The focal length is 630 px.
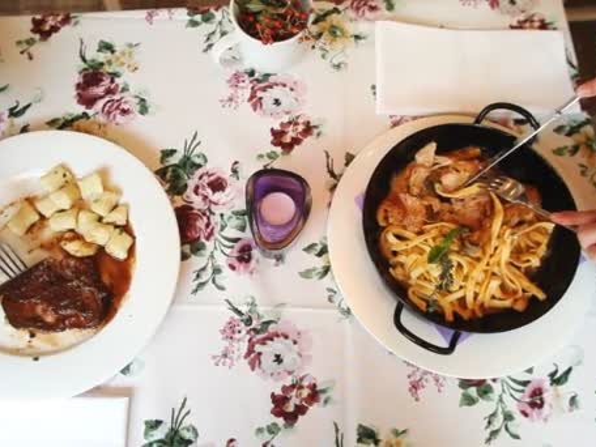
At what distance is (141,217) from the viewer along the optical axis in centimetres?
94

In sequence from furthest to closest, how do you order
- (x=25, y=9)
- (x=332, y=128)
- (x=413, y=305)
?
(x=25, y=9), (x=332, y=128), (x=413, y=305)

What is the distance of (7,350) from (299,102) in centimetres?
59

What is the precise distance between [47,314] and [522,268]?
2.24 ft

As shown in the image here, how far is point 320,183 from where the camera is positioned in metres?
1.00

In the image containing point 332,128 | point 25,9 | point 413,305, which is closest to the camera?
point 413,305

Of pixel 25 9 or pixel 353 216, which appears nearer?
pixel 353 216

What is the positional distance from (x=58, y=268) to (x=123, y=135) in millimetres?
247

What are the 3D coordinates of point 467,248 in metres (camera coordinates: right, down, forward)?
(0.25, 0.04, 0.92)

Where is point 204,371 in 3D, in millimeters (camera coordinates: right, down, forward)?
(-135, 214, 897)

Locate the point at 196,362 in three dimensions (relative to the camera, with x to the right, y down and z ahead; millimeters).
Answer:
(-147, 202, 901)

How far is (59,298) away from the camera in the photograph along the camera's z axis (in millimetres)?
883

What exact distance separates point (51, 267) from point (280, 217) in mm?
344

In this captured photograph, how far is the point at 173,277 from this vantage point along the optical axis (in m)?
0.91

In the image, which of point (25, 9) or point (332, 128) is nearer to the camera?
point (332, 128)

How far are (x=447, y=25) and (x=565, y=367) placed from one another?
23.2 inches

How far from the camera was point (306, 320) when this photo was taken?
3.04 feet

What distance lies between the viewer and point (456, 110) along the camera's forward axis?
3.41 ft

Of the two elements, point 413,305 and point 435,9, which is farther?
point 435,9

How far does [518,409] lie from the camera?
89cm

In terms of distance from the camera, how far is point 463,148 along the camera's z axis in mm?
976

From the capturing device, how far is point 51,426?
33.7 inches

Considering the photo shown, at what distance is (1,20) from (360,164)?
2.17 ft
